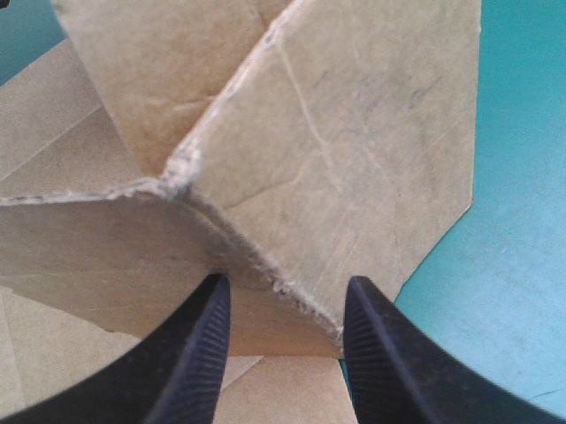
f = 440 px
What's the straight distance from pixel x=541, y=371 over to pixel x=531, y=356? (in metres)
0.007 meters.
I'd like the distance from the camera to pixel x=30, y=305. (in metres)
0.305 meters.
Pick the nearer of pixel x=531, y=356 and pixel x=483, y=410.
Pixel x=483, y=410.
